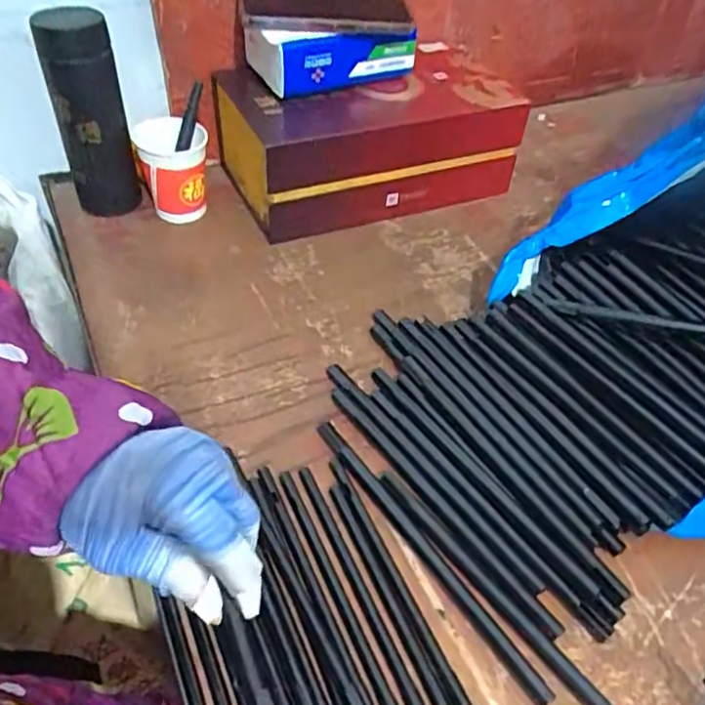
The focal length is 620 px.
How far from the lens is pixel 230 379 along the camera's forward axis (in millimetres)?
505

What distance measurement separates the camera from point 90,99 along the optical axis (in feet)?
1.875

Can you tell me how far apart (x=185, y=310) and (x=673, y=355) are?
0.406 m

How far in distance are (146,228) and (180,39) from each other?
0.188 meters

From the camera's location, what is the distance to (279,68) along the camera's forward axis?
58.5cm

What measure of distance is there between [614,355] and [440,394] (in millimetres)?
137

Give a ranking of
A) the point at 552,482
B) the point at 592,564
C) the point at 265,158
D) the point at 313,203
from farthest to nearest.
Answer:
the point at 313,203
the point at 265,158
the point at 552,482
the point at 592,564

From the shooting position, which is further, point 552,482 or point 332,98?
point 332,98

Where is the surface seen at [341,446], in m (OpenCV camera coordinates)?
(-0.008, 0.069, 0.456)

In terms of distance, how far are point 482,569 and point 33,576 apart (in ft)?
1.549

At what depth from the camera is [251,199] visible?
0.641m

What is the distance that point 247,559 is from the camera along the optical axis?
28.1 cm

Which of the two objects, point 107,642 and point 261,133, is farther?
point 107,642

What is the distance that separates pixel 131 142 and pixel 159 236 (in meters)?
0.095

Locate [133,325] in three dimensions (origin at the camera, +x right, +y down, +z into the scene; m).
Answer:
(-0.188, -0.023, 0.533)

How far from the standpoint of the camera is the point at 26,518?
0.280m

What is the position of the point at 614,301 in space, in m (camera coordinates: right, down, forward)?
(0.208, -0.041, 0.493)

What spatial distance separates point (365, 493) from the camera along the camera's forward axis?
0.435m

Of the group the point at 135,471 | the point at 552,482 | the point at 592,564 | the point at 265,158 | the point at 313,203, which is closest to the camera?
the point at 135,471

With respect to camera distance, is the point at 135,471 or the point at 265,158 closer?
the point at 135,471

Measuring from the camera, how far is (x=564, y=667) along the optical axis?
363 millimetres

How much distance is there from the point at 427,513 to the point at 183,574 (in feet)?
0.641

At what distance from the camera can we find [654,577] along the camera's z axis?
1.342 ft
